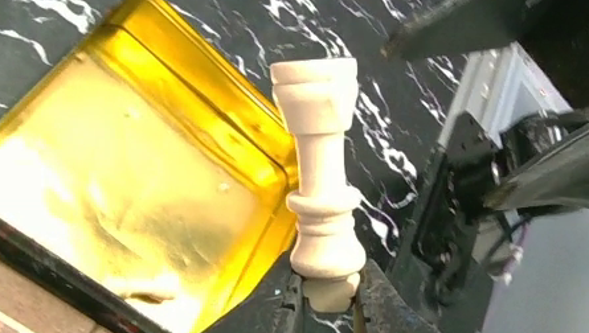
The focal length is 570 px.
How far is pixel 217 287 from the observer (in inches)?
14.76

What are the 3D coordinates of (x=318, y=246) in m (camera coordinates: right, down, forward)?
(0.005, 0.017, 0.119)

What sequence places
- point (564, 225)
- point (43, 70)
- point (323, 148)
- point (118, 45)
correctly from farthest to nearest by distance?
point (564, 225)
point (118, 45)
point (43, 70)
point (323, 148)

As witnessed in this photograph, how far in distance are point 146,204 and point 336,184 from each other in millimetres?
266

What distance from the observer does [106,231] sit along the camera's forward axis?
0.343 m

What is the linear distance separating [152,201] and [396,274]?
226 millimetres

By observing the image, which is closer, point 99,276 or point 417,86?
point 99,276

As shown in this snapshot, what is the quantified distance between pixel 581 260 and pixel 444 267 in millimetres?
295

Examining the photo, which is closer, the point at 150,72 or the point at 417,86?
the point at 150,72

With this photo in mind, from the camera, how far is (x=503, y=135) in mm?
495

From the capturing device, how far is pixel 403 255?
50.0 cm

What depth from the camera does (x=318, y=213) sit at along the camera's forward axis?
0.116 meters

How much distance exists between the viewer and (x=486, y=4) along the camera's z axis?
0.181 meters

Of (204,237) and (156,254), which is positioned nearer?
(156,254)

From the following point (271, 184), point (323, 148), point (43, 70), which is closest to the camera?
point (323, 148)

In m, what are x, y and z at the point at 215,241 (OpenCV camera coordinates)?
(-0.052, 0.050, 0.385)

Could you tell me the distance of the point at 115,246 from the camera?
13.52 inches

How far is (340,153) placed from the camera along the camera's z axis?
0.119 m

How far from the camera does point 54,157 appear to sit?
1.113 feet

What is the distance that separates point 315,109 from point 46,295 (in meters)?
0.234

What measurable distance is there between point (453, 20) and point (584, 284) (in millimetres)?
631

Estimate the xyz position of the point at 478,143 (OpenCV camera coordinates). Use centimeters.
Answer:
(20.1, -2.5, 61.3)

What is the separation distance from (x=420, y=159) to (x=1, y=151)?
0.367 meters
